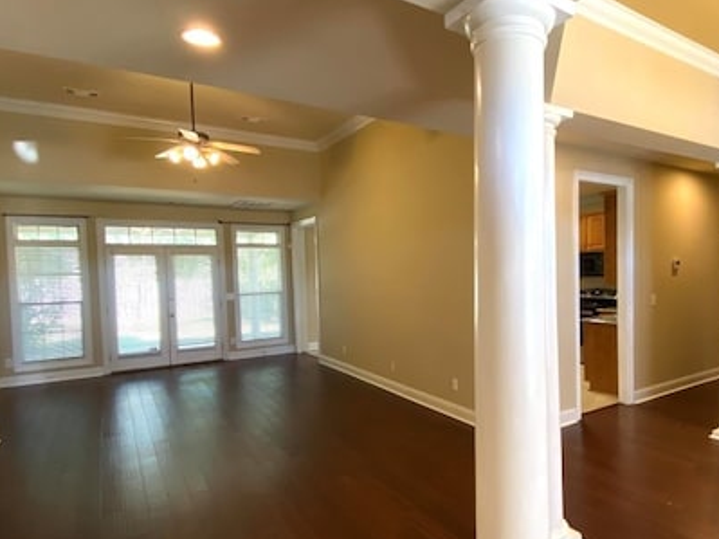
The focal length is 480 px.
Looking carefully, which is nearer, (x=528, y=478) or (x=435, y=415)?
(x=528, y=478)

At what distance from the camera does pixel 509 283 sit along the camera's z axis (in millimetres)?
1379

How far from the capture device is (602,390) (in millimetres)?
5118

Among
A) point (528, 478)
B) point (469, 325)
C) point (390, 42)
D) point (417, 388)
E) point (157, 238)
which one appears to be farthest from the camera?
point (157, 238)

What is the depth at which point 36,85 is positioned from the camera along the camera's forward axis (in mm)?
5511

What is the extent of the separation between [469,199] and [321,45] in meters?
2.49

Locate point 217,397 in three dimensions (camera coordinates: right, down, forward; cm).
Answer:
(-161, 153, 600)

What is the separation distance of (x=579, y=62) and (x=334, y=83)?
126 centimetres

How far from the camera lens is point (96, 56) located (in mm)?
2444

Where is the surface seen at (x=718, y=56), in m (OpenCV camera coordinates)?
(2.37, -1.41, 2.84)

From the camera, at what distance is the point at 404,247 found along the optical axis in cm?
548

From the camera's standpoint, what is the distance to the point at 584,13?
2.30 meters

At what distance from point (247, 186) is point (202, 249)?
5.72ft

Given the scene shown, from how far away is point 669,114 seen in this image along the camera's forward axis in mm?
2680

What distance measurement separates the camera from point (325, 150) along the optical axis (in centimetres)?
757

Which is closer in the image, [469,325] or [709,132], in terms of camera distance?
[709,132]

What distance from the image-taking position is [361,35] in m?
2.11

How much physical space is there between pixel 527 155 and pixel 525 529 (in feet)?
3.78

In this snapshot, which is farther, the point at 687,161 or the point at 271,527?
the point at 687,161

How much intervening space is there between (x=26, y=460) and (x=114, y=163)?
363 centimetres

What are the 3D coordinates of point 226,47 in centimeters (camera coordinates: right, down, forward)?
(-55, -97, 228)

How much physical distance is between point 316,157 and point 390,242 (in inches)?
101

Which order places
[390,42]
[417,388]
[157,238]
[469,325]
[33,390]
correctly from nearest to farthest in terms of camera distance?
[390,42] → [469,325] → [417,388] → [33,390] → [157,238]
